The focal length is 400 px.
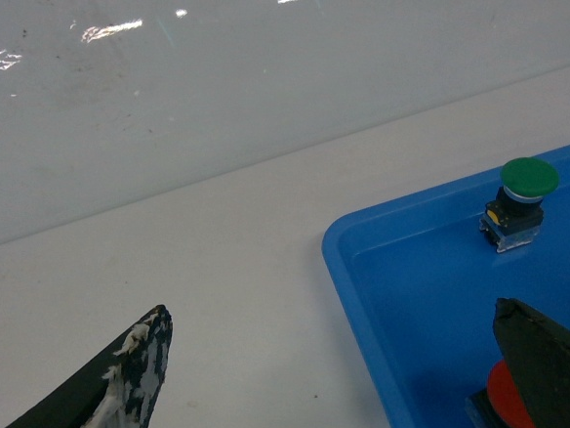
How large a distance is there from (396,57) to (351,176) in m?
0.155

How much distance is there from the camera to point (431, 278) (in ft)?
1.039

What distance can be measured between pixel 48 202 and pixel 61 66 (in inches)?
5.92

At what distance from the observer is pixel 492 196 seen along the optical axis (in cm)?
34.2

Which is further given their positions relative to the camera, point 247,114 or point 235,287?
point 247,114

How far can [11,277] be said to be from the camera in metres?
0.413

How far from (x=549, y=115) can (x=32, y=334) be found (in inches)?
22.50

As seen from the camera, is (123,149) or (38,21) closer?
(38,21)

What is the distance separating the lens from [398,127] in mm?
462

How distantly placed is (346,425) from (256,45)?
1.189ft

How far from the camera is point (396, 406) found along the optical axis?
23.2 centimetres

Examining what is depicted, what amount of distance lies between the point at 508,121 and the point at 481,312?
0.829 ft

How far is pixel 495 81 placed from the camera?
0.494 m

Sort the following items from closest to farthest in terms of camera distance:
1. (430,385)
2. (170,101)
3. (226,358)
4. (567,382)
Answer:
1. (567,382)
2. (430,385)
3. (226,358)
4. (170,101)

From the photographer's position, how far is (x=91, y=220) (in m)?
0.450

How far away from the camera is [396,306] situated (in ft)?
1.006

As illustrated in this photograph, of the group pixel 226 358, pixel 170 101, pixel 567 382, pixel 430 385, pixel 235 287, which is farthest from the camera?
pixel 170 101

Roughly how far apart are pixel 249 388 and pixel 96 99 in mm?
320

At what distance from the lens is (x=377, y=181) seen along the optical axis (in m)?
0.407

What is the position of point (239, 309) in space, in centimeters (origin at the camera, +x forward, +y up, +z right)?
(33.5, -8.2, -3.8)

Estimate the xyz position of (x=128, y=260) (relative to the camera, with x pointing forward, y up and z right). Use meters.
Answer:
(0.399, -0.047, -0.156)

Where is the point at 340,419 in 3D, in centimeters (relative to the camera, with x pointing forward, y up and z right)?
(26.3, -14.1, 3.8)

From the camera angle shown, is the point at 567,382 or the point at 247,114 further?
the point at 247,114
